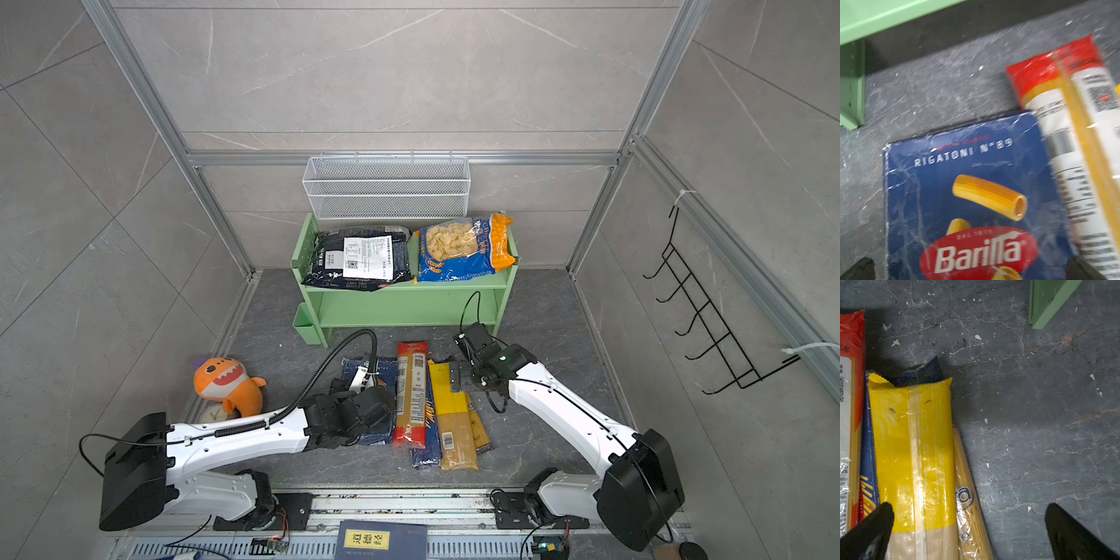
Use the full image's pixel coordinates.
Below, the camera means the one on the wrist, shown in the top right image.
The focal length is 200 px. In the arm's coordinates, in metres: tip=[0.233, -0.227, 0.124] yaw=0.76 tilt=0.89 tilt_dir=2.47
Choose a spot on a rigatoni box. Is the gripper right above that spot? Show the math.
Rigatoni box: at (972, 235)
Spot straight below the gripper: (980, 265)
Error right in the picture: about -0.005 m
Error up in the picture: about 0.019 m
Picture right, in the arm's axes = (cos(yaw), sin(yaw)) = (cos(0.76), sin(0.76)) = (0.725, 0.689)
Picture up, in the arm's axes = (-sin(yaw), cos(yaw)) = (-0.689, 0.725)
Move = error right * picture right + error up * picture up = -0.005 * (0.725, 0.689) + 0.019 * (-0.689, 0.725) = (-0.017, 0.010) m
Target = tip + move = (0.233, -0.227) + (-0.017, 0.010) = (0.216, -0.217) m
Distance to move = sqrt((-0.017)^2 + 0.010^2) = 0.01972 m
Lined up (within 0.02 m)? 0.01972 < 0.02, so yes
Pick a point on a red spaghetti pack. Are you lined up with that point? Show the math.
Red spaghetti pack: at (1084, 163)
Spot straight below the gripper: (980, 265)
Error right in the picture: about 0.085 m
Error up in the picture: about 0.067 m
Picture right, in the arm's axes = (cos(yaw), sin(yaw)) = (cos(0.76), sin(0.76)) = (0.725, 0.689)
Picture up, in the arm's axes = (-sin(yaw), cos(yaw)) = (-0.689, 0.725)
Move = error right * picture right + error up * picture up = 0.085 * (0.725, 0.689) + 0.067 * (-0.689, 0.725) = (0.015, 0.107) m
Target = tip + move = (0.233, -0.227) + (0.015, 0.107) = (0.248, -0.120) m
Distance to move = sqrt(0.015^2 + 0.107^2) = 0.108 m
Lined up (within 0.02 m)? 0.108 >= 0.02, so no
